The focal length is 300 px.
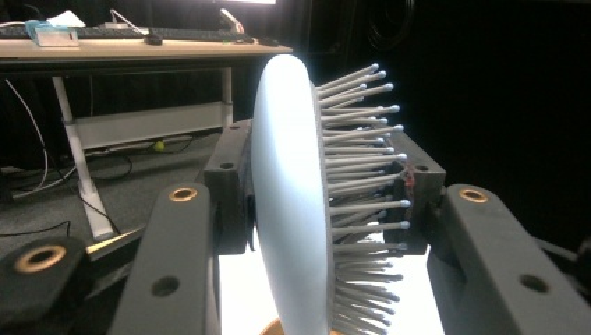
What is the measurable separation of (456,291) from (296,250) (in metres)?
0.039

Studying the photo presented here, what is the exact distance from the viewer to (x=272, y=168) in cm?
7.9

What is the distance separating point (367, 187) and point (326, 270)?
0.029m

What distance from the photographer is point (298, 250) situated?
76 millimetres

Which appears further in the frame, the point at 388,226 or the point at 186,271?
the point at 388,226

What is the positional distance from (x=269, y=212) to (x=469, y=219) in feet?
0.159

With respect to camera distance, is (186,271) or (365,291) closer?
(186,271)

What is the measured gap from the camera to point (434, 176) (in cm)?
8.6

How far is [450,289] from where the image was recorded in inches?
2.87

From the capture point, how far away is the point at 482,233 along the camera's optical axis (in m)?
0.067

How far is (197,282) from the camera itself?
0.178 ft

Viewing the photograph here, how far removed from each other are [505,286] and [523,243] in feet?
0.050

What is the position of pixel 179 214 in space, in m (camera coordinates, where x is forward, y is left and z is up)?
(0.071, 0.028, -0.011)

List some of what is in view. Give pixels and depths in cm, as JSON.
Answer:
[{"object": "brush", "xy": [290, 210], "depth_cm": 7.6}]

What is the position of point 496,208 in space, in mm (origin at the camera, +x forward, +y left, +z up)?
(75, -50, -10)

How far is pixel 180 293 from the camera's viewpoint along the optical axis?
2.05 inches

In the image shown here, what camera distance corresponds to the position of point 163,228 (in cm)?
6.7
